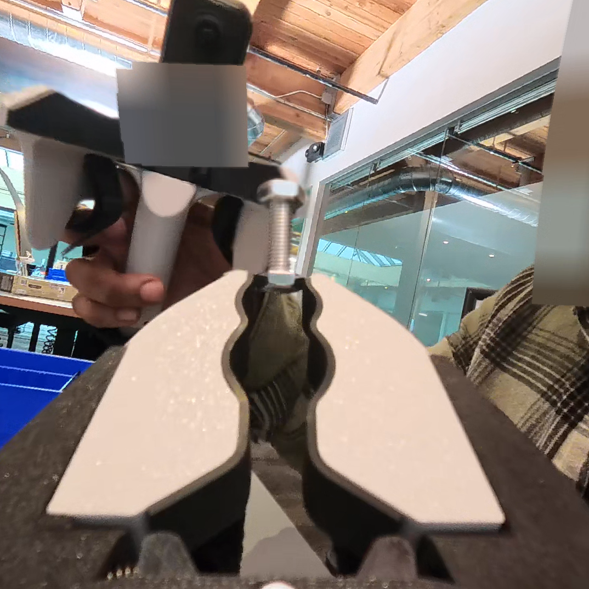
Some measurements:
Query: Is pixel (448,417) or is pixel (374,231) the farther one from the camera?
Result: Pixel (374,231).
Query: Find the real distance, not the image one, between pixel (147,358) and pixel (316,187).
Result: Approximately 4.60 meters.
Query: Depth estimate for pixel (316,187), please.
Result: Approximately 4.55 meters.
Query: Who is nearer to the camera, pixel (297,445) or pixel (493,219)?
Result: Pixel (297,445).
